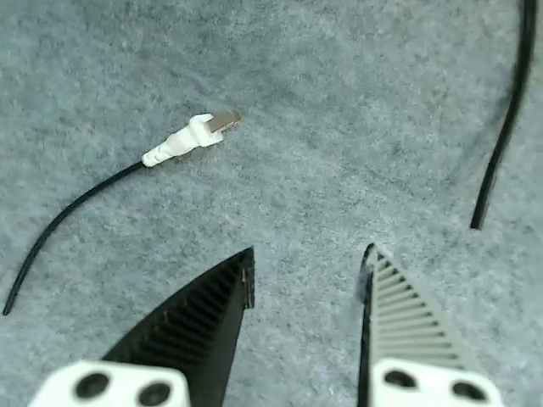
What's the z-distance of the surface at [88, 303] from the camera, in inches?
8 inches
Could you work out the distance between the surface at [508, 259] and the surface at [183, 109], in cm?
17 centimetres
